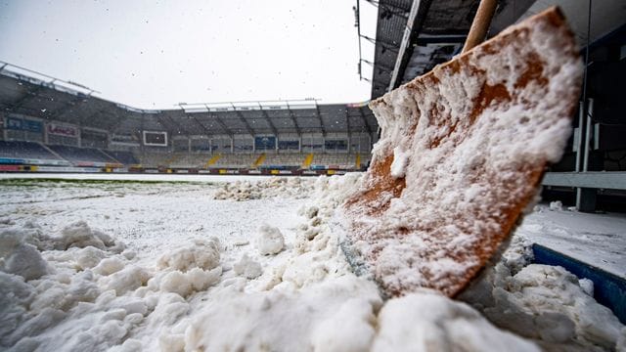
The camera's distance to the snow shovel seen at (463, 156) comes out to 44.9 centimeters.
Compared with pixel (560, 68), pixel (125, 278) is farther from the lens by 17.1 centimeters.
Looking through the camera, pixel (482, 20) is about 55.2 centimeters away.
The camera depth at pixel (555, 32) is 37.7 centimeters.
